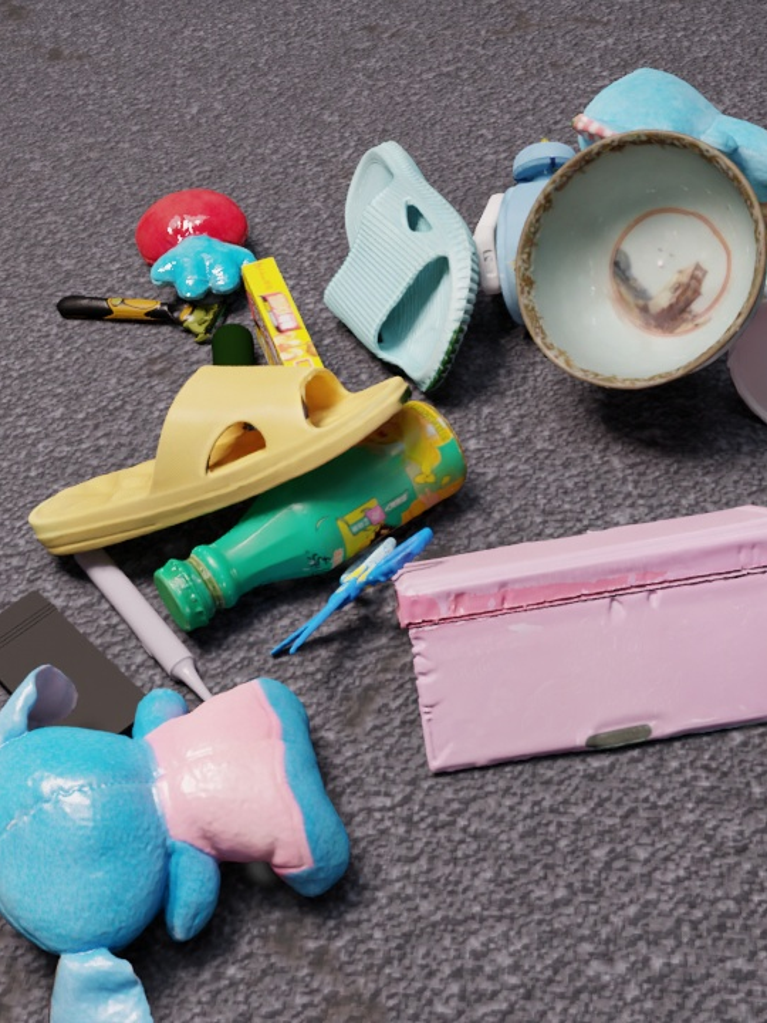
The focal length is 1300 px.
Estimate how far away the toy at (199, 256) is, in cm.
105.7
